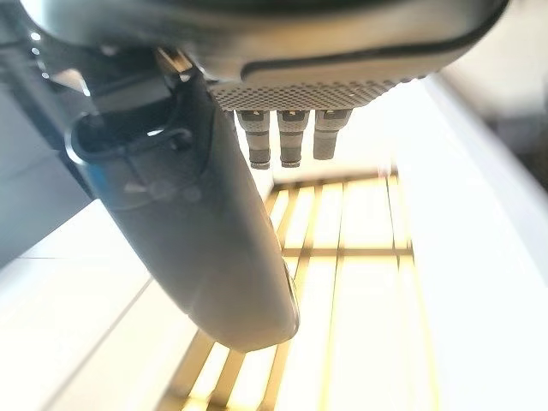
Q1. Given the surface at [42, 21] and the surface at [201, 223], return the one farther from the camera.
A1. the surface at [201, 223]

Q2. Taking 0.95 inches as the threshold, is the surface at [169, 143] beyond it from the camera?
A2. yep

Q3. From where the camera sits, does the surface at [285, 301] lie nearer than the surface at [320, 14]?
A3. nope

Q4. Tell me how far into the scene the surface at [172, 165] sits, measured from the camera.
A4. 2.1 inches

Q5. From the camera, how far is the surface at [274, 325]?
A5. 3.5 inches

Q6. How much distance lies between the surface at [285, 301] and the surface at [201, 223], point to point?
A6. 1.6 inches

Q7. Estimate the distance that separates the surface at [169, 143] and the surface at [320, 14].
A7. 1.5 inches

